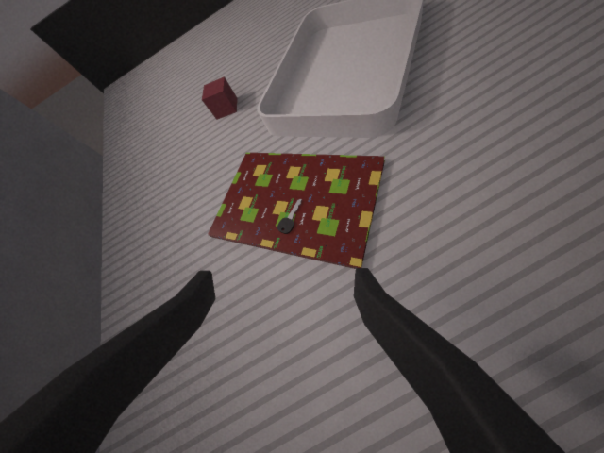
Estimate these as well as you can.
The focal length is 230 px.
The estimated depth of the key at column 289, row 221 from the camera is 11.0 in.
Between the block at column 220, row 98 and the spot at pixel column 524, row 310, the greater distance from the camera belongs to the block at column 220, row 98.
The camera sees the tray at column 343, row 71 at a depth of 15.0 in.
